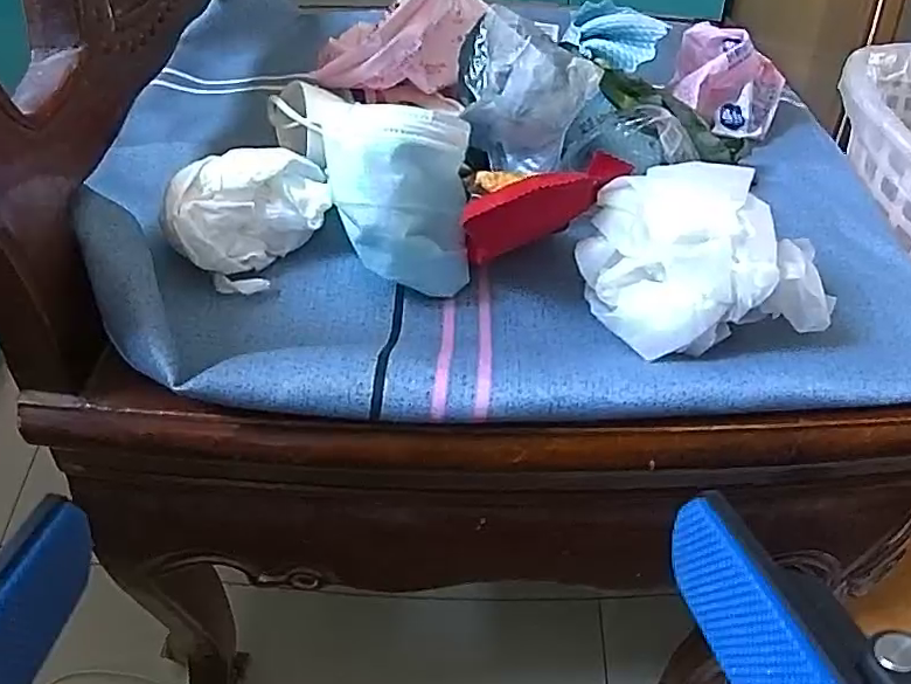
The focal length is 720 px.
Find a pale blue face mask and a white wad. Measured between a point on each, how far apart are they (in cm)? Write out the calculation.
Pale blue face mask: at (395, 207), depth ≈ 26.6 cm
White wad: at (237, 221), depth ≈ 28.6 cm
Offset across the image ≈ 6.3 cm
Depth offset = 28.6 - 26.6 = 2.0 cm
Straight-line distance = √(offset across the image² + depth offset²) = √(6.3² + 2.0²) = 6.6 cm
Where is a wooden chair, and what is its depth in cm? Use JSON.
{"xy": [500, 470], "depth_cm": 24.6}
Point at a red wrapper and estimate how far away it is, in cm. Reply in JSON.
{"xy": [529, 221], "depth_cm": 26.3}
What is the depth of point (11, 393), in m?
0.76
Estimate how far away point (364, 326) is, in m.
0.28
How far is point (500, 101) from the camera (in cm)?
28.7
